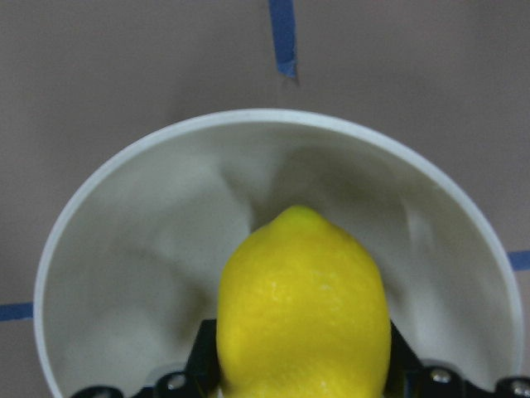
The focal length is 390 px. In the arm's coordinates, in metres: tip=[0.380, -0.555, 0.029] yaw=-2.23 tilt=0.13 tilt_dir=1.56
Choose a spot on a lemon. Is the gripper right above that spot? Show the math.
Lemon: at (304, 319)
Going straight down, the gripper lands at: (297, 302)
Offset right in the image ≈ 0.005 m
Offset up in the image ≈ 0.030 m (measured in the arm's xy plane; from this camera angle, the point appears below the landing spot)
Image right, in the arm's axes = (cos(yaw), sin(yaw)) = (cos(-2.23), sin(-2.23)) = (-0.612, -0.790)
Image up, in the arm's axes = (-sin(yaw), cos(yaw)) = (0.790, -0.612)
Move = offset right * image right + offset up * image up = 0.005 * (-0.612, -0.790) + 0.030 * (0.790, -0.612) = (0.021, -0.022) m
Goal = tip + move = (0.380, -0.555) + (0.021, -0.022) = (0.401, -0.577) m
Distance to move = sqrt(0.021^2 + (-0.022)^2) = 0.030 m
Lined up (within 0.02 m)? 0.030 >= 0.02, so no
